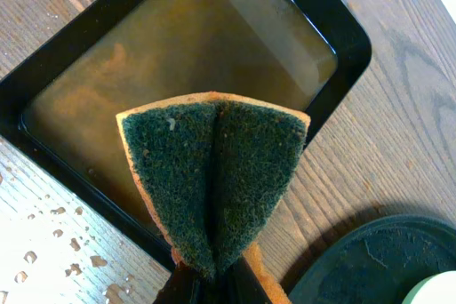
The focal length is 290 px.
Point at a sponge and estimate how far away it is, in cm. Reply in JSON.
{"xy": [212, 142], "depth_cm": 8.1}
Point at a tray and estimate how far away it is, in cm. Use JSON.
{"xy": [109, 17], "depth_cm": 21.8}
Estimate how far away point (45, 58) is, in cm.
18.9
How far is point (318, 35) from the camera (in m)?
0.29
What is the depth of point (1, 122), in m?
0.18
